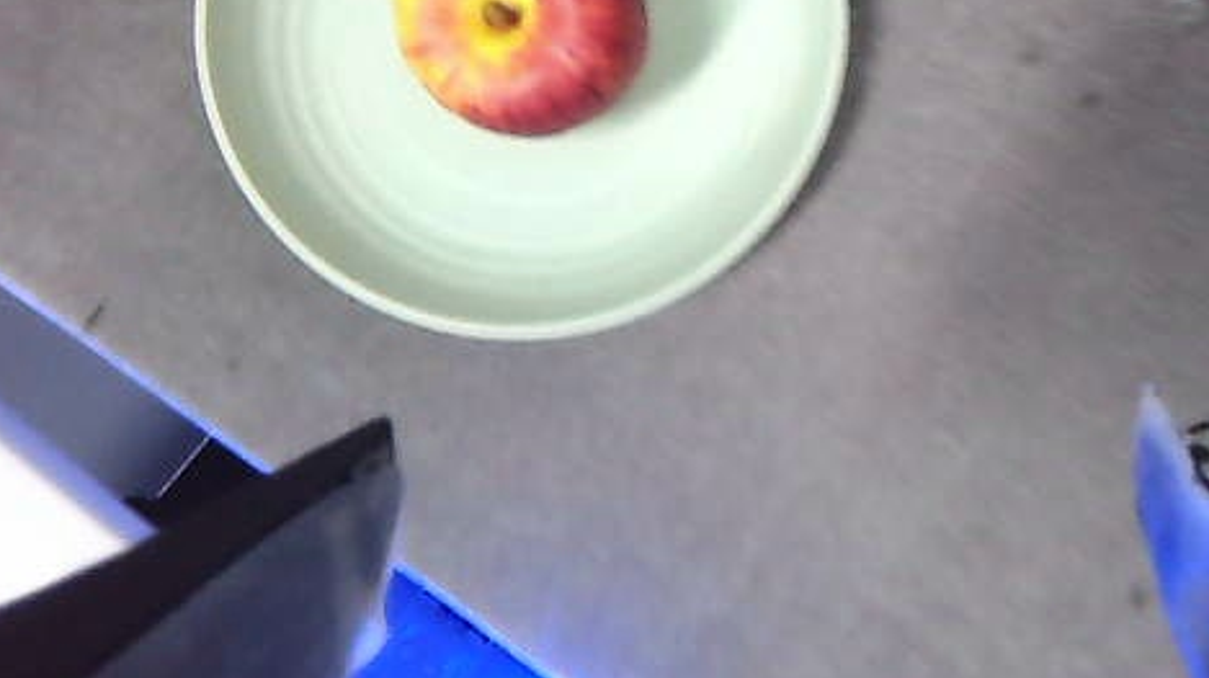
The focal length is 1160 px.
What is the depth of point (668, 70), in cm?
39.0
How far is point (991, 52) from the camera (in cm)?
39.3
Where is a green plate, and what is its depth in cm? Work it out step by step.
Location: (467, 230)
Edges: (197, 21), (846, 21)
Apparent size = 846 − 197 = 649 px
True size ≈ 20.3 cm
Distance = focal length × true size / apparent size = 1160 × 20.3 / 649 = 36.3 cm
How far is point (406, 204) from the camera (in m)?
0.38
